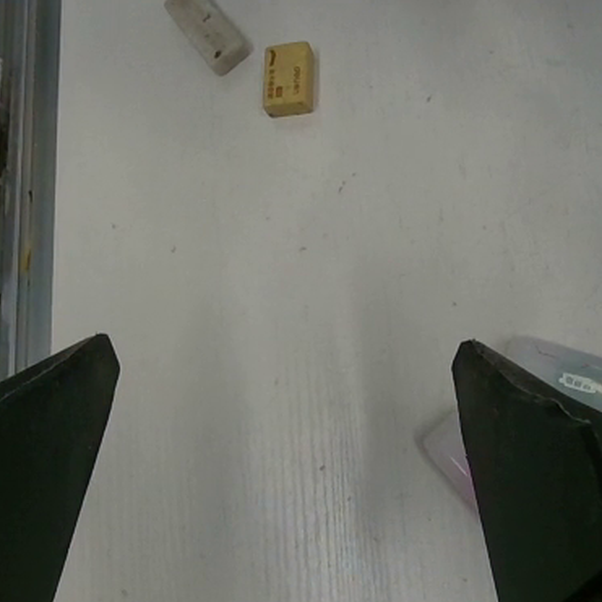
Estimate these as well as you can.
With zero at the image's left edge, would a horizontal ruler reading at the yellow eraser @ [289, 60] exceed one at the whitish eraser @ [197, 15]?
yes
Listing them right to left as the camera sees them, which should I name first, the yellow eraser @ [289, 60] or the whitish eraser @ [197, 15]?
the yellow eraser
